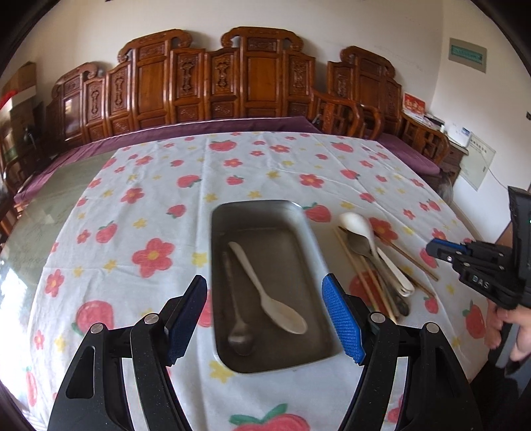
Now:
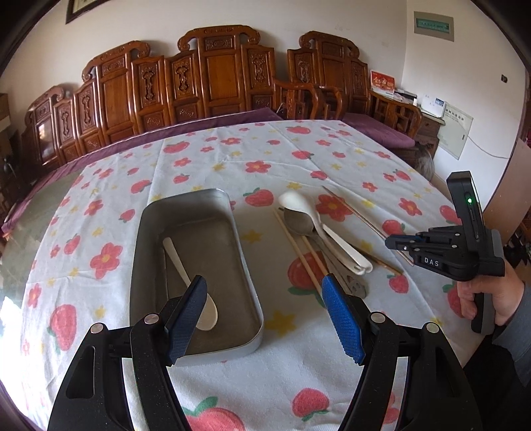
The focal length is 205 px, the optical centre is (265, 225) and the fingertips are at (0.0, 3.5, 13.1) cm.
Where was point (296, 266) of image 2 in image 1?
[356, 283]
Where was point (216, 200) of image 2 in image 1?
[286, 212]
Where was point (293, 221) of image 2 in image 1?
[354, 242]
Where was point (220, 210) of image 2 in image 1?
[286, 221]
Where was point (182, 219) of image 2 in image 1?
[244, 225]
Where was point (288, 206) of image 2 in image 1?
[351, 228]
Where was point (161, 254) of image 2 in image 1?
[223, 259]
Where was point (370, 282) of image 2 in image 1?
[412, 303]
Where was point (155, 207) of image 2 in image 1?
[223, 210]
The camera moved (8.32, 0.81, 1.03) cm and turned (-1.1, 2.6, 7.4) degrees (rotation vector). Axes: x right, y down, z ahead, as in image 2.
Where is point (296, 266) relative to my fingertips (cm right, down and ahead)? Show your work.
Match in image 1: (356, 283)
Lens distortion: too large to triangulate
Depth: about 25.2 cm
Right of the camera: about 4.0 cm
Down from the camera: about 5.1 cm
From the fingertips = (right, down, depth) - fingertips = (4.0, 5.1, 25.2) - (0.0, 3.5, 13.1) = (4.0, 1.6, 12.1) cm
Between the fingers? no
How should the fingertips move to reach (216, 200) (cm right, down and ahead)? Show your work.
Match in image 1: (286, 212)
Lens distortion: small
Corrected for the turn = (286, 212) rotated by (1.1, -2.6, -7.4) degrees = (275, 206)
Disparity in x = 275 - 216 = 59 px
Pixels from centre = 275 - 265 = 10 px
Depth = (focal length * move right - pixels from centre * move ahead) / disparity = (205 * 8.32 - 10 * 1.03) / 59 = (1705.6 - 10.3) / 59 = 1695.3 / 59 = 28.7 cm
Right of the camera = (x - centre x) * depth / focal length = (216 - 265) * 28.7 / 205 = -6.9 cm
Down from the camera = (y - centre y) * depth / focal length = (200 - 225) * 28.7 / 205 = -3.5 cm
From the fingertips = (right, down, depth) - fingertips = (-6.9, -3.5, 28.7) - (0.0, 3.5, 13.1) = (-6.9, -7.0, 15.6) cm
Between the fingers? no
